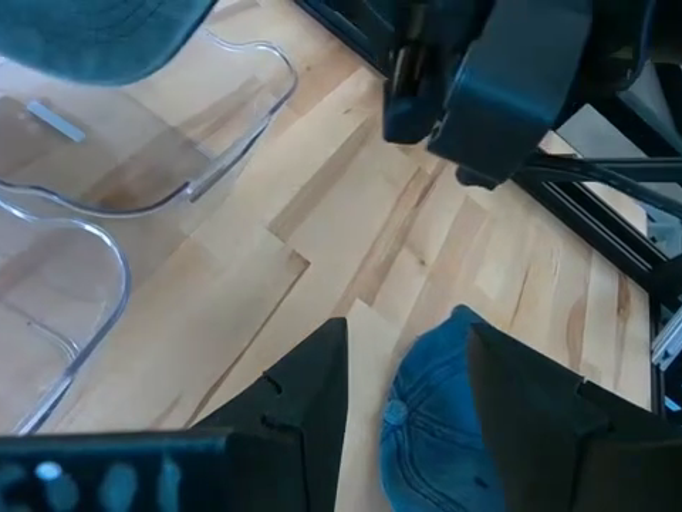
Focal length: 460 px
Question: Which one is less deep in the scene, the surface at 490,232 or the surface at 12,361?
a) the surface at 490,232
b) the surface at 12,361
Answer: b

Question: how much further back is the surface at 397,491 compared to the surface at 556,24
a) 13.8 cm
b) 6.7 cm
Answer: a

Question: Out of the surface at 615,148 and the surface at 277,241, which is closer in?
a) the surface at 615,148
b) the surface at 277,241
Answer: b

Question: Looking at this photo, what's the depth of the surface at 610,253?
a) 109.0 cm
b) 54.2 cm
Answer: b

